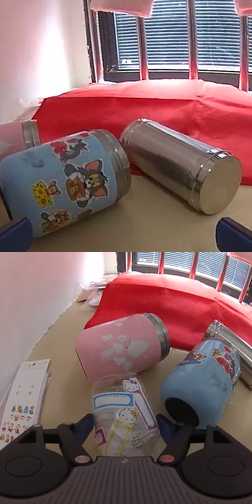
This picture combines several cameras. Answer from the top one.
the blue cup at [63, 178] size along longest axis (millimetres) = 119
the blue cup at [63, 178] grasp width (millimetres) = 77
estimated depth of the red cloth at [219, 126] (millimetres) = 435
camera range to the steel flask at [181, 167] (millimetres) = 271
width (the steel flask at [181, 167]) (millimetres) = 60
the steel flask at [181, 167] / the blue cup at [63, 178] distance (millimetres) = 113
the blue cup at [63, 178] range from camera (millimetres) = 234
